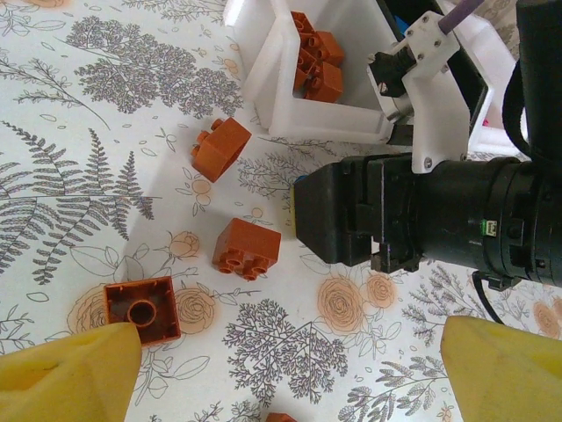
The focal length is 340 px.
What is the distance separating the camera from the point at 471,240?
157 millimetres

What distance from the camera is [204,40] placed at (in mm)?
301

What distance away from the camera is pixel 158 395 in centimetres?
17.1

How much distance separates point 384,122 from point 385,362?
19.3cm

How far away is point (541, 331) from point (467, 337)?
0.348m

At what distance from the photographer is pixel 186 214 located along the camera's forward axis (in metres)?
0.221

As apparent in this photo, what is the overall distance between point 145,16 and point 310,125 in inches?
6.59

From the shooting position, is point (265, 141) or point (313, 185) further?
point (265, 141)

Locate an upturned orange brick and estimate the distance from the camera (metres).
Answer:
(142, 309), 0.168 metres

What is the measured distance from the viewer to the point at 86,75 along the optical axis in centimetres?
23.2

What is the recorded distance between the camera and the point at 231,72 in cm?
29.9

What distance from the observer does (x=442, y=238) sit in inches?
6.67

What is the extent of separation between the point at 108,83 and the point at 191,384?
20.4 centimetres

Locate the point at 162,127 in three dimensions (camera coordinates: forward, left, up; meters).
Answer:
(0.241, 0.086, 0.059)

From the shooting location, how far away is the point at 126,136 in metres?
0.226

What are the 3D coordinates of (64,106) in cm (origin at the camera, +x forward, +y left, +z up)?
(21.5, 13.9, 6.6)

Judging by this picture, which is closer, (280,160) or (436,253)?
(436,253)

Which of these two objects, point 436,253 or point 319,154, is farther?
point 319,154
